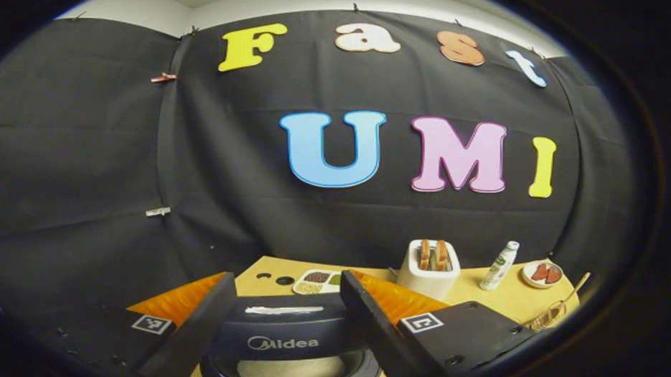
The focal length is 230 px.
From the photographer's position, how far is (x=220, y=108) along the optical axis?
0.699 meters

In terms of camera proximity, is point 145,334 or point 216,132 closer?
point 145,334

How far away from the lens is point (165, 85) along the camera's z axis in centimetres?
66.2

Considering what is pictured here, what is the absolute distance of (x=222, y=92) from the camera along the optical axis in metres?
0.683

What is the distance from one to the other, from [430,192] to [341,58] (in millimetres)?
578

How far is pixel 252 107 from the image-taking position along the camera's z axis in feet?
2.278

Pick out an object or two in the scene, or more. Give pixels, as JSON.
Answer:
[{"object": "table", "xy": [517, 299]}, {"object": "rice cooker", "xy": [290, 352]}]

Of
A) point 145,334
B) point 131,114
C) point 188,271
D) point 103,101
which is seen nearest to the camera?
point 145,334

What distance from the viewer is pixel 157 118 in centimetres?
68.7

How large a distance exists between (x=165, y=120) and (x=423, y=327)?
1011 millimetres

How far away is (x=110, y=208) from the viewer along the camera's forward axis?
527 mm

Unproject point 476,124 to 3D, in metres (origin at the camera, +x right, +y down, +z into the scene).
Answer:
(0.508, -0.245, 0.665)

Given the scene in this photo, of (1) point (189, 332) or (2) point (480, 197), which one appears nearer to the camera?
(1) point (189, 332)

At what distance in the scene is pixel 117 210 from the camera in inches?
21.99

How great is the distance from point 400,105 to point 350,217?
0.456 meters

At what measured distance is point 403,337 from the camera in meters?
0.071

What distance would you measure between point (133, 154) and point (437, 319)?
0.987 metres

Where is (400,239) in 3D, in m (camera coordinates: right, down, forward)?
(0.239, 0.202, 0.778)
